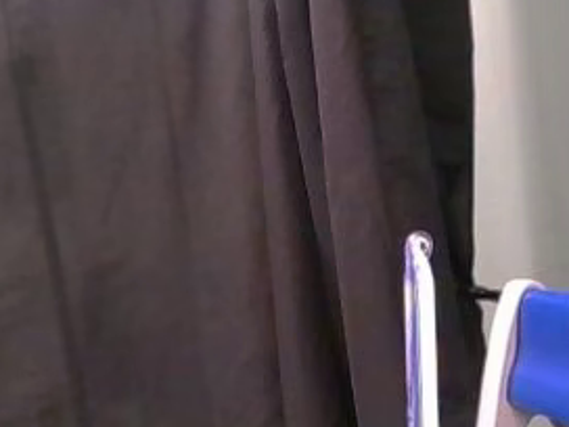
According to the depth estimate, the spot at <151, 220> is 116.1cm from the camera.
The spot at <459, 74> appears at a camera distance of 118.0cm.
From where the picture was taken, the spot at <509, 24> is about 122.4cm away.
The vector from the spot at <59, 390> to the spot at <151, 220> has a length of 26.2cm.
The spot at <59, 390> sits 115.8cm from the camera.
